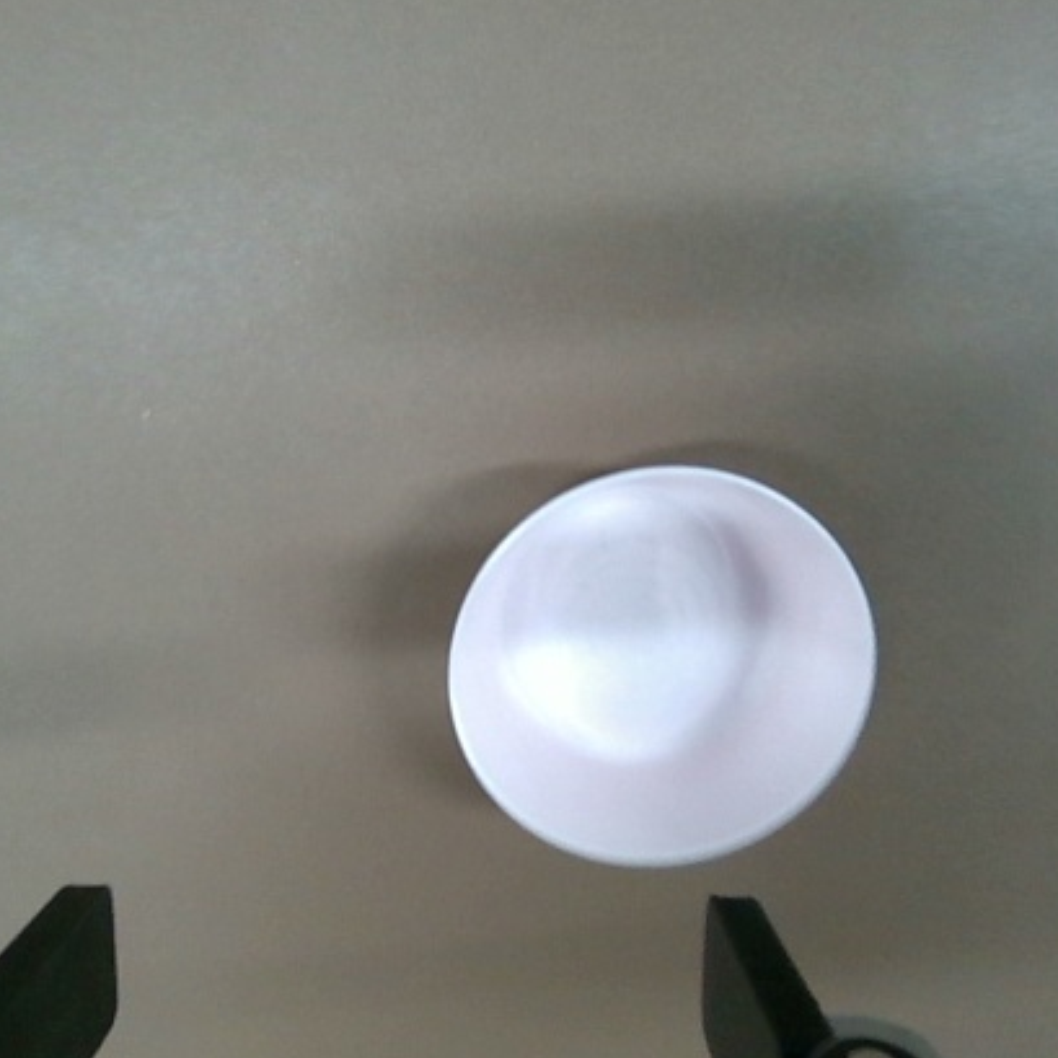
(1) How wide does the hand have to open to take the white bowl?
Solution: 120 mm or so.
